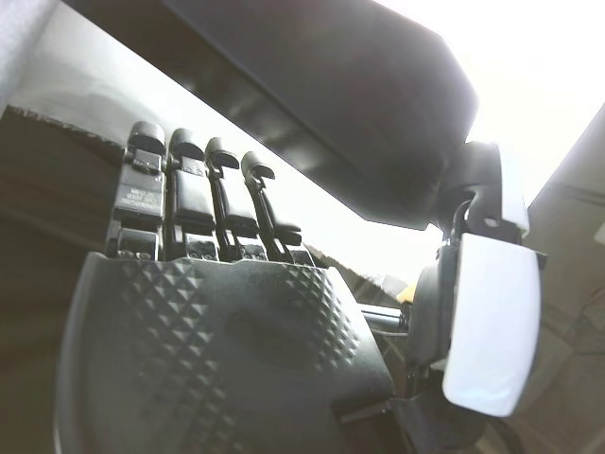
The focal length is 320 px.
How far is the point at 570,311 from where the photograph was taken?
1.958 metres

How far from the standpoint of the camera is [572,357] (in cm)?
188.2

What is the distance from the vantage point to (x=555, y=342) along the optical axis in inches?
77.36

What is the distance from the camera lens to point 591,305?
74.27 inches

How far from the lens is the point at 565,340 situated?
75.98 inches
